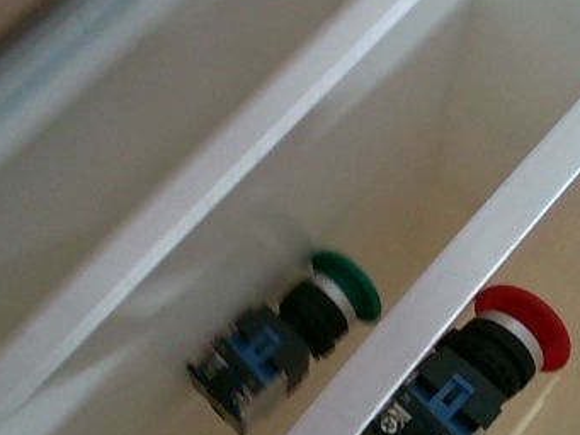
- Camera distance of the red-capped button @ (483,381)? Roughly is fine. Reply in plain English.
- The depth is 23 cm.
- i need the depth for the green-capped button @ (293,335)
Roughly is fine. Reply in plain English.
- That's 25 cm.
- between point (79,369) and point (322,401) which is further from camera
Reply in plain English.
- Probably point (79,369).
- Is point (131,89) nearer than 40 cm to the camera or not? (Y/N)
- Y
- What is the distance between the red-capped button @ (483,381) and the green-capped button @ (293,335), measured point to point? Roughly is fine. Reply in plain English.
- Best guess: 7 cm.
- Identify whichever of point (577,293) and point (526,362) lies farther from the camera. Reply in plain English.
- Point (577,293) lies farther out.
